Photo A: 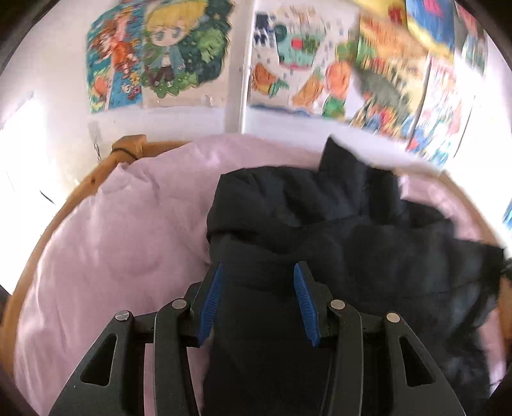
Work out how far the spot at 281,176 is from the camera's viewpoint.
~0.279 m
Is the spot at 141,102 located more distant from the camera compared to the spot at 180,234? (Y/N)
Y
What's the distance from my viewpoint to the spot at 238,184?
~0.241 m
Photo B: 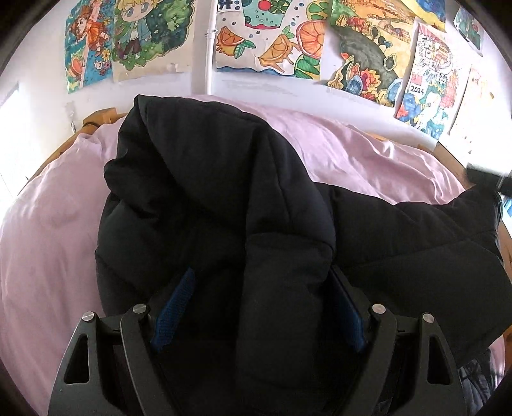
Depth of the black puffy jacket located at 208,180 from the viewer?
~0.113 m
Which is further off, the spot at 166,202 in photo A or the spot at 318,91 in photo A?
The spot at 318,91 in photo A
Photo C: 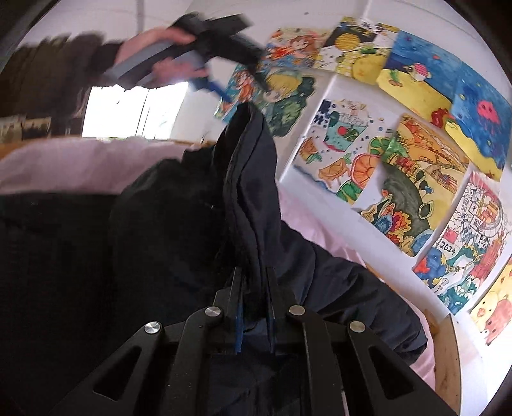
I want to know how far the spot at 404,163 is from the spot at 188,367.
~0.631 m
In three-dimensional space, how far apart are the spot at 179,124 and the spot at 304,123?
~0.938 m
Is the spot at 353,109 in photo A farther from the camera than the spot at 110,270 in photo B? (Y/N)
Y
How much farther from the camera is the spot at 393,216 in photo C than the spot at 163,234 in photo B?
0.355 m
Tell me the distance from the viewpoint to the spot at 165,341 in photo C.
~0.061 m
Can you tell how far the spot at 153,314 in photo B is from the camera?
~0.065 m
